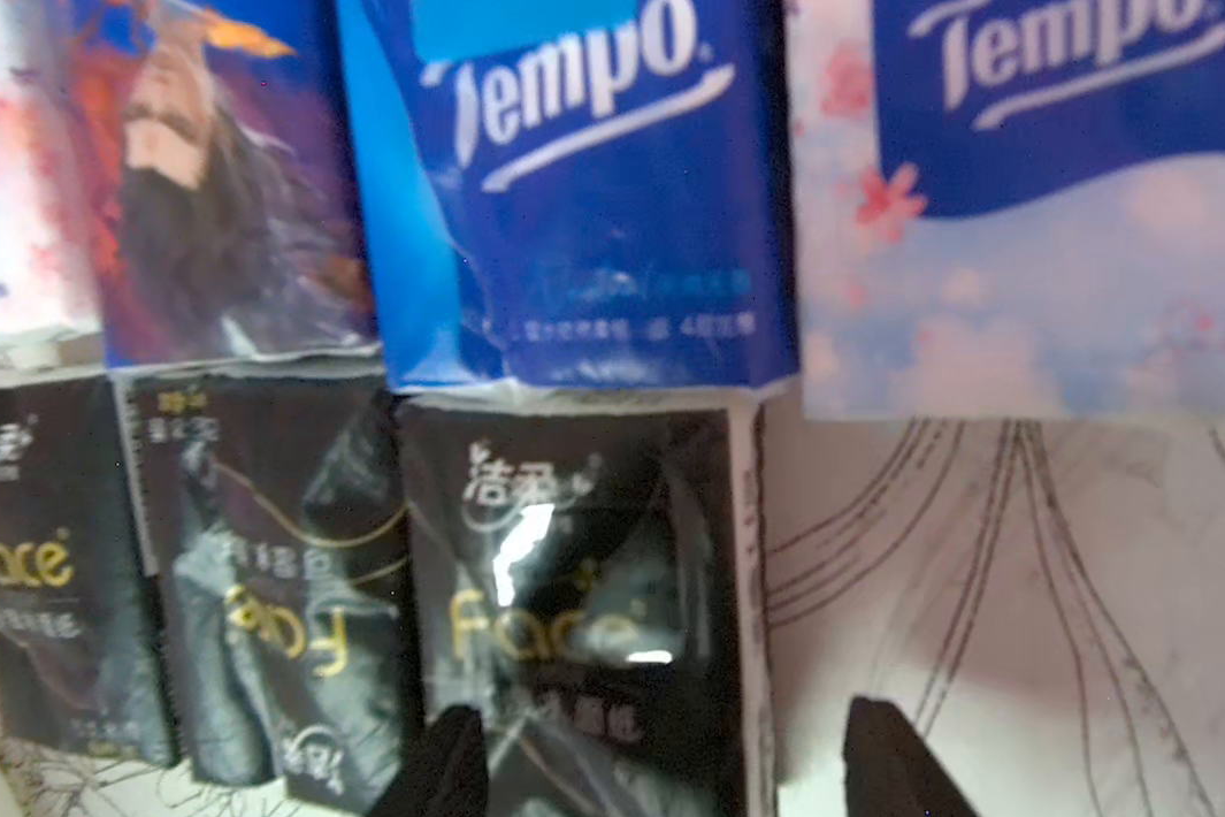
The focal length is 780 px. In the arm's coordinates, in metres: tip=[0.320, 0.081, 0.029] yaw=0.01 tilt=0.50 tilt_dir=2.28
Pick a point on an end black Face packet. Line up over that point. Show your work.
End black Face packet: pixel (598, 586)
Going straight down, the gripper lands at: (671, 750)
Offset right in the image: about -0.009 m
Offset up in the image: about 0.019 m
Image right, in the arm's axes = (cos(yaw), sin(yaw)) = (cos(0.01), sin(0.01)) = (1.000, 0.010)
Image up, in the arm's axes = (-sin(yaw), cos(yaw)) = (-0.010, 1.000)
Move = offset right * image right + offset up * image up = -0.009 * (1.000, 0.010) + 0.019 * (-0.010, 1.000) = (-0.009, 0.019) m
Goal = tip + move = (0.320, 0.081) + (-0.009, 0.019) = (0.311, 0.100) m
Distance to move = sqrt((-0.009)^2 + 0.019^2) = 0.021 m
Already lined up (within 0.02 m)? 0.021 >= 0.02, so no
